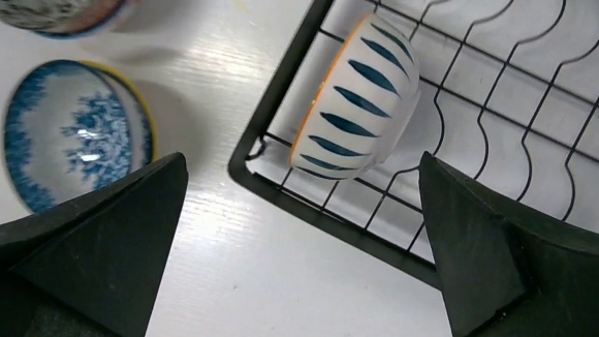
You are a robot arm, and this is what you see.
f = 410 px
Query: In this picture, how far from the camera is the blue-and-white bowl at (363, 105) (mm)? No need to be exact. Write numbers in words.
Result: Two hundred fourteen millimetres.
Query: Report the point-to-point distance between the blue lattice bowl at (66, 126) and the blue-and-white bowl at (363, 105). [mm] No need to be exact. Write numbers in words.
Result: Two hundred fifty-two millimetres.
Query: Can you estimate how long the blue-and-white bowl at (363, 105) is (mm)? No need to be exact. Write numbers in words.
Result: Ninety-six millimetres.
